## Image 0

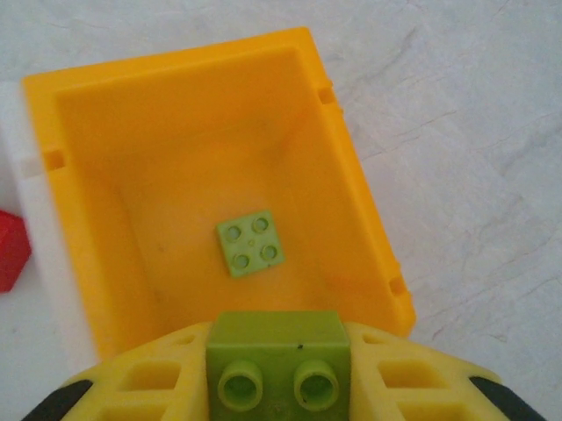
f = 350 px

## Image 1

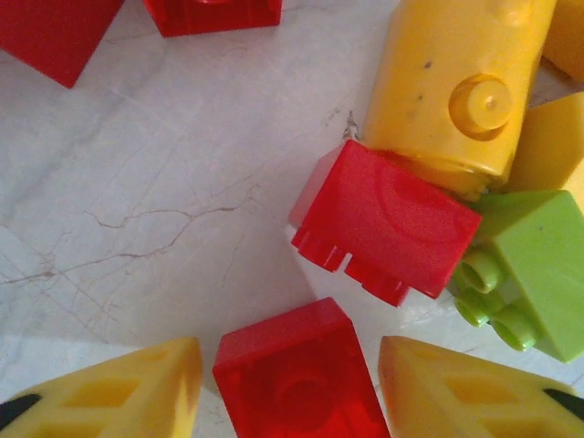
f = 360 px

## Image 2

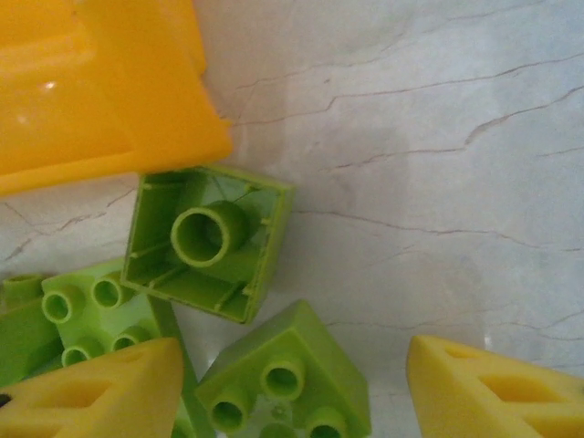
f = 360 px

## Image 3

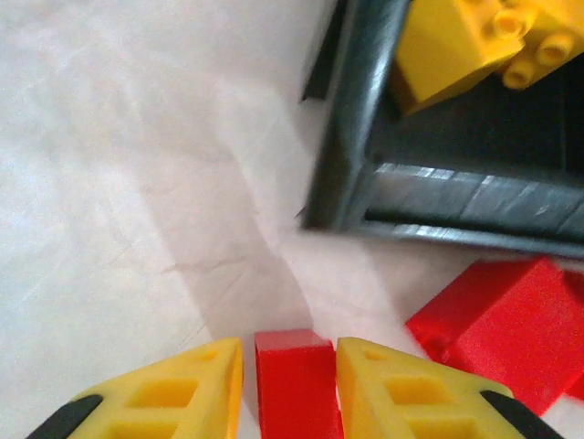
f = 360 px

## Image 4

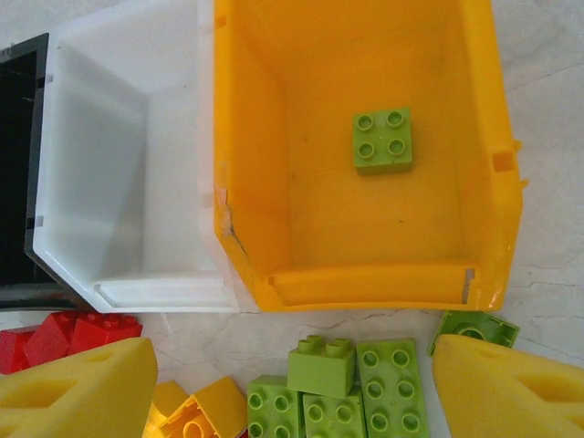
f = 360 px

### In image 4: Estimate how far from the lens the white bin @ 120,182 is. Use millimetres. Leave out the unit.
257

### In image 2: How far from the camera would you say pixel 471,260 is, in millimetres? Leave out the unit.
91

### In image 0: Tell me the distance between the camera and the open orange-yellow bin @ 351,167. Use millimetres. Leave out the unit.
149

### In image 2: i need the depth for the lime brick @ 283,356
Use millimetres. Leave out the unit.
82

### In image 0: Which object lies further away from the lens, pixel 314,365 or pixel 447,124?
pixel 447,124

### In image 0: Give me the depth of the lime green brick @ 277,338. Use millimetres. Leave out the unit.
78

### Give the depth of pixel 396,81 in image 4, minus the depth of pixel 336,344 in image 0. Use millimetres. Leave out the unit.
143

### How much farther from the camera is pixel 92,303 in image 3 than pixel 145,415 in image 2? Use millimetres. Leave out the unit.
44

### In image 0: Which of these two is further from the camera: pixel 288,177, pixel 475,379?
pixel 288,177

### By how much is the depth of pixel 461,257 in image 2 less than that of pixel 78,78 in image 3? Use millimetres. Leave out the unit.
35

